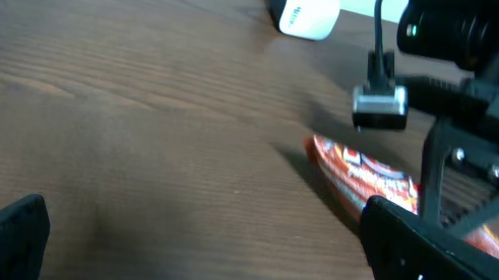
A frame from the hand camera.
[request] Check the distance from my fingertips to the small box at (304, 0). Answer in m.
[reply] 0.442
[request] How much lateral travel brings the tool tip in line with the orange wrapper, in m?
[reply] right by 0.124
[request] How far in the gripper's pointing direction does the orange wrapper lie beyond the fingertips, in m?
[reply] 0.132
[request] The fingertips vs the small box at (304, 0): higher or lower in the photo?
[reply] lower
